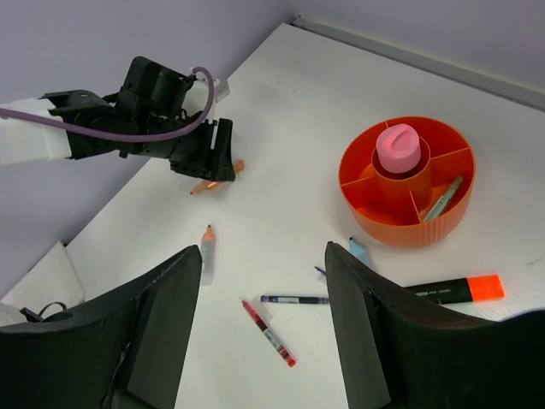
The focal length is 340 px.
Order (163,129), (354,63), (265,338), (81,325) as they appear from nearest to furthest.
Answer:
(81,325) < (163,129) < (265,338) < (354,63)

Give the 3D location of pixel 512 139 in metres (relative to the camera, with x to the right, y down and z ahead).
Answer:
(0.318, -0.086, 0.443)

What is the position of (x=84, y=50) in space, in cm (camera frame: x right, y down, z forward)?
(-32.1, -26.3, 57.3)

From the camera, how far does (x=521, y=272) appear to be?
0.374 meters

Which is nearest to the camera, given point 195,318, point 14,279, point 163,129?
point 163,129

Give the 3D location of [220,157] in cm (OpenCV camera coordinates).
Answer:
(-8.0, -7.2, 51.8)

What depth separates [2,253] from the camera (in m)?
0.674

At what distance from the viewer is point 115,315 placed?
7.4 centimetres

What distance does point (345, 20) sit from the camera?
676 millimetres

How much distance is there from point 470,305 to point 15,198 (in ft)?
2.505

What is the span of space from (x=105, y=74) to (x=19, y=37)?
0.427ft

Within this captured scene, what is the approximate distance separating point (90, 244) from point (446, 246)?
0.649 m

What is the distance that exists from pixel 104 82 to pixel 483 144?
635mm

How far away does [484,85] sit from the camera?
0.507m

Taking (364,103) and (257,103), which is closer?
(364,103)

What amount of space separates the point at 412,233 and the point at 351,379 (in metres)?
0.297

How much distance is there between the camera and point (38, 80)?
555mm

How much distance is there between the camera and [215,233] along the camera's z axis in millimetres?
571

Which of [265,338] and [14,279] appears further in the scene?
[14,279]

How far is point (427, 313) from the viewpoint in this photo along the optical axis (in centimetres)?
7.1

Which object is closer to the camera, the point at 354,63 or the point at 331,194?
the point at 331,194

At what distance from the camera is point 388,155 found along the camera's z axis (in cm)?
33.8

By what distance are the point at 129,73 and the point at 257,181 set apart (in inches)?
10.16
